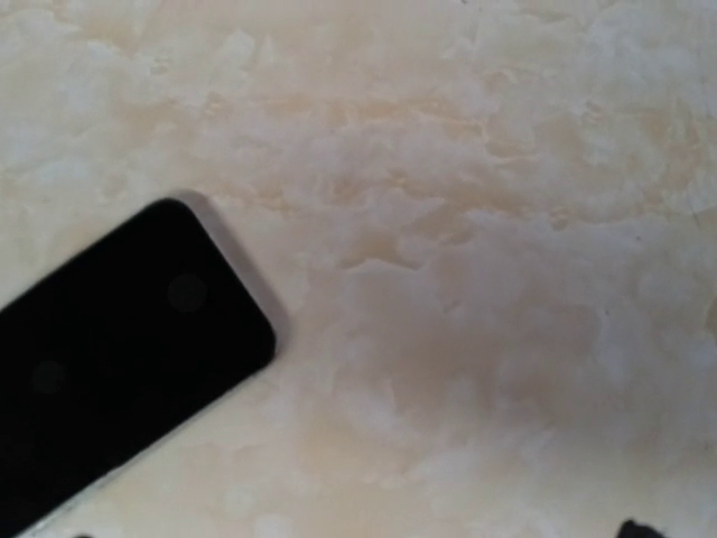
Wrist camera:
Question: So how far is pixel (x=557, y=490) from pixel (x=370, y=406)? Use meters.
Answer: 0.073 m.

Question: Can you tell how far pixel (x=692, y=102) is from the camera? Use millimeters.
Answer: 223 mm.

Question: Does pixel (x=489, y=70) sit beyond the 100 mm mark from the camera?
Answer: Yes.

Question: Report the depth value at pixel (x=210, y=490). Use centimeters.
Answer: 18.2 cm.

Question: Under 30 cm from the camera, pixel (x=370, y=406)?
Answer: Yes.

